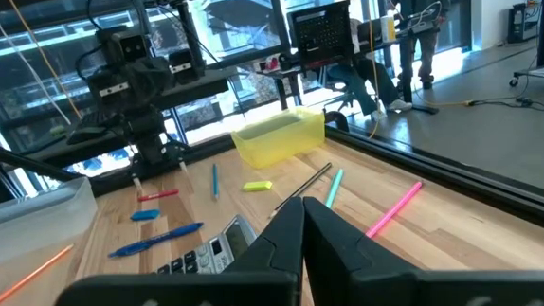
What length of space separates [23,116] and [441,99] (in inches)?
169.91

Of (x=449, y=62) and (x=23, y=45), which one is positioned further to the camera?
(x=449, y=62)

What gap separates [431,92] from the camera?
3645mm

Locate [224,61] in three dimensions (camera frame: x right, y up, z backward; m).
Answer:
(-0.575, 1.106, -3.716)

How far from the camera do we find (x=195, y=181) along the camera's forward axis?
64.0cm

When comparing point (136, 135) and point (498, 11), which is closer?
point (136, 135)

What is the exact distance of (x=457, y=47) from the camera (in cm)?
486.4

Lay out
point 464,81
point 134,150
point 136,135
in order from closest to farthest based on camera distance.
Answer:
point 136,135, point 134,150, point 464,81

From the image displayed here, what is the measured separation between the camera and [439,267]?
0.951 feet

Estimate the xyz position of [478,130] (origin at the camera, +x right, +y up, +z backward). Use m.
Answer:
(1.690, 0.186, -2.478)

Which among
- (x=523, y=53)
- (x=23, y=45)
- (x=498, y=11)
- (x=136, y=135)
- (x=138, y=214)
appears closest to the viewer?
(x=138, y=214)

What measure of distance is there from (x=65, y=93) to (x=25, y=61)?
0.407 metres

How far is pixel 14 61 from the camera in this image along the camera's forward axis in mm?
2871

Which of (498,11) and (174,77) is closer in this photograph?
(174,77)

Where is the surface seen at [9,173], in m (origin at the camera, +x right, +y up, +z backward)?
(-2.257, -0.180, -2.633)

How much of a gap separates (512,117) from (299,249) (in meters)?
3.201

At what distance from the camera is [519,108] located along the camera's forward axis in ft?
8.688

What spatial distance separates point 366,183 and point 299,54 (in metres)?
2.063

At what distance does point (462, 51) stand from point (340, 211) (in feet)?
18.491

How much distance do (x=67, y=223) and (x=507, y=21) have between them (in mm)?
6243

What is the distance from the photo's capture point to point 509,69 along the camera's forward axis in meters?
3.728

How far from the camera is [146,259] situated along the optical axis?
1.385ft

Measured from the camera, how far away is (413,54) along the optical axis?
10.447 ft
